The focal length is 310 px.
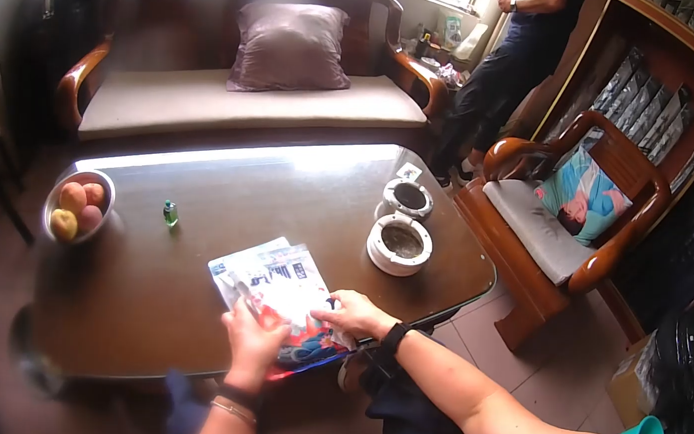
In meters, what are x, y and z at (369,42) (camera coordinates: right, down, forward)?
(0.118, -1.021, 1.593)

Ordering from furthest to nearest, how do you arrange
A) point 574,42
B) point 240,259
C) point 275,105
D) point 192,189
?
point 574,42
point 275,105
point 192,189
point 240,259

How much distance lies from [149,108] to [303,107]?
0.662 metres

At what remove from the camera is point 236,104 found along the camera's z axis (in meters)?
1.124

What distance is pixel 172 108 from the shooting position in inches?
40.99

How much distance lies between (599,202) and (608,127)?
0.487 m

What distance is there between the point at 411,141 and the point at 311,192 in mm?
732

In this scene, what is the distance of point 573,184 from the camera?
114.2 centimetres

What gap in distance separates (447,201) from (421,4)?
1.565 metres

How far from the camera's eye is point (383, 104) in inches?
51.98

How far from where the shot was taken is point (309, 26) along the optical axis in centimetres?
122.6

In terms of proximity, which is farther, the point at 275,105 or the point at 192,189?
the point at 275,105

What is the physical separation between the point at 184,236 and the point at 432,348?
1.770 feet

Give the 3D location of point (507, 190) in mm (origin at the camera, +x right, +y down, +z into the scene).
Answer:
(674, -100, 1167)

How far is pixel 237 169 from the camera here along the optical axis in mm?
773

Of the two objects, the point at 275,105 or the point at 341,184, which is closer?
the point at 341,184

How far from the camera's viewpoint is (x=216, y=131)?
1069 mm

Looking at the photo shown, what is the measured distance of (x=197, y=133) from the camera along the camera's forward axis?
3.473ft

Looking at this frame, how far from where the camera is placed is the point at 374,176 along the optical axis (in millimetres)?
899

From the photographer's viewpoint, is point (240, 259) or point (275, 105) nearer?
point (240, 259)

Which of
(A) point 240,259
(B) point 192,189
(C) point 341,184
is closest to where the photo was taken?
(A) point 240,259

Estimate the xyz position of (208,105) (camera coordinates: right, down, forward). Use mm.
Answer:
(-568, -427, 1087)

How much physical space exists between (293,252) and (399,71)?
136.5 centimetres
